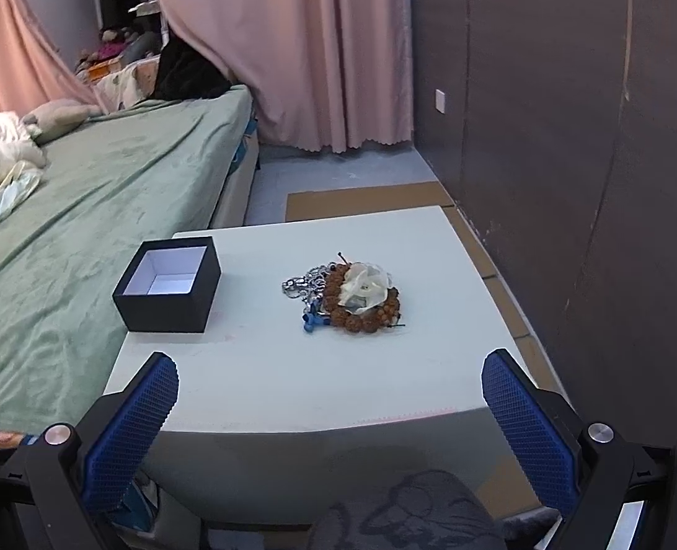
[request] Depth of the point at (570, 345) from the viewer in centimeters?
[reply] 74.9 cm
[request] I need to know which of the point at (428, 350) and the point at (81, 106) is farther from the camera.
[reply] the point at (81, 106)
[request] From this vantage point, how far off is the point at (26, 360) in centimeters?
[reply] 37.4 cm
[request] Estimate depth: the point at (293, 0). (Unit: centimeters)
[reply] 136.6 cm
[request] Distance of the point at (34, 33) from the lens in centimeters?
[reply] 121.7 cm
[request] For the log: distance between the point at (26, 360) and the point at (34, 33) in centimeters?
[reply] 201.3 cm
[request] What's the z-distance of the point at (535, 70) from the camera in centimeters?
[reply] 72.3 cm
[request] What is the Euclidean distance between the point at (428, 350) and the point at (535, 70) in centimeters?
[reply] 75.6 cm
